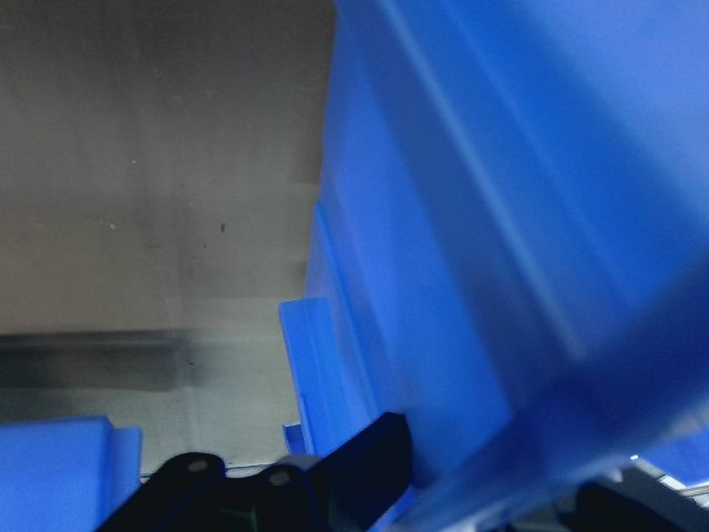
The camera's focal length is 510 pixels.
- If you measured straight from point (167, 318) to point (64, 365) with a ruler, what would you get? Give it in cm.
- Around 9 cm, point to point.
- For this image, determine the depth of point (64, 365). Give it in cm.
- Roughly 34 cm from the viewpoint.
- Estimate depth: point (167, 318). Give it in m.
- The depth is 0.33 m.
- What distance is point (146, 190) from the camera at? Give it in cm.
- I'd say 25 cm.
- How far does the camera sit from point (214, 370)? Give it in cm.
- 38 cm from the camera.
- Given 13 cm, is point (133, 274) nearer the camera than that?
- no
